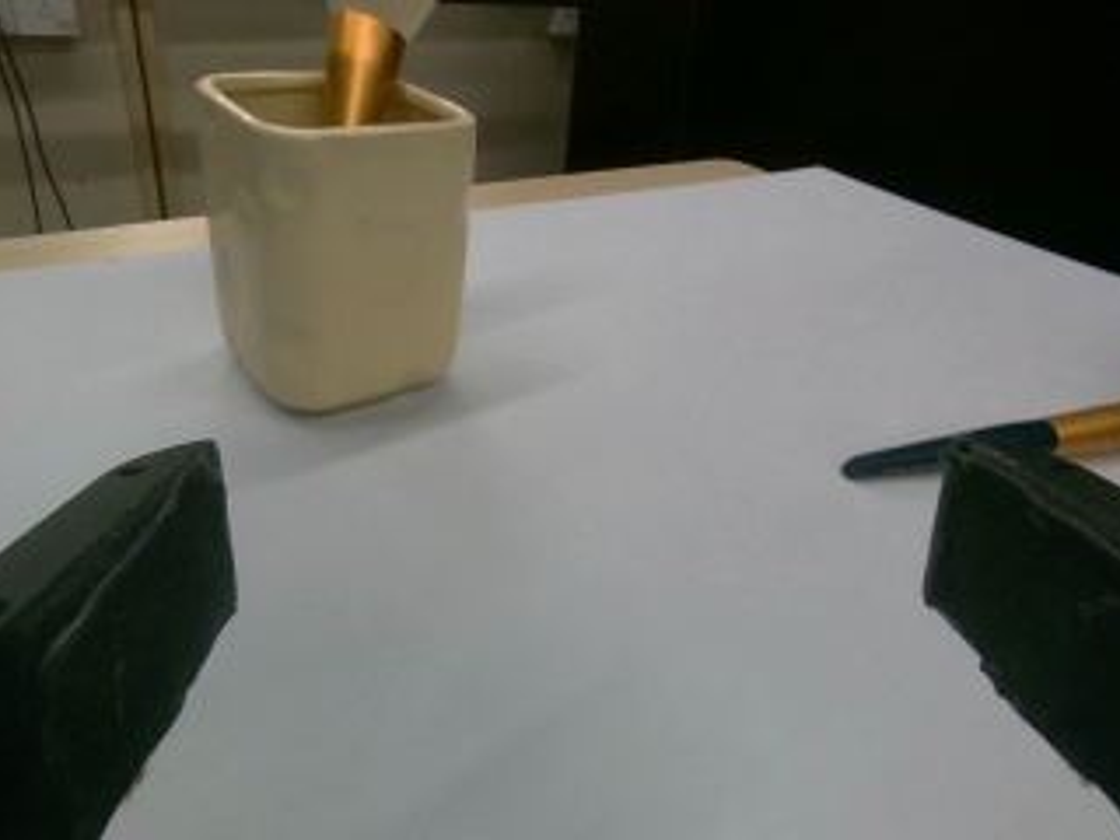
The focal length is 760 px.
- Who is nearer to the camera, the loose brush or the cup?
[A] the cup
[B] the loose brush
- A
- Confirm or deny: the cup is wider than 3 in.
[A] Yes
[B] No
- A
